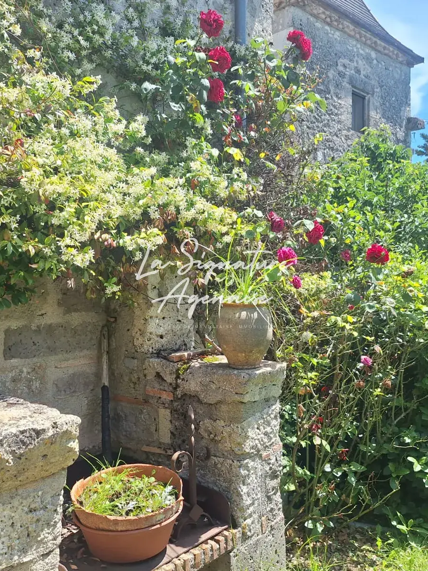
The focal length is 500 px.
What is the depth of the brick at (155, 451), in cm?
282.2
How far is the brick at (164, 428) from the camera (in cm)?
279.9
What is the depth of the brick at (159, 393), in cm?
279.5
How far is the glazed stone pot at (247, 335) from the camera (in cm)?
252.9
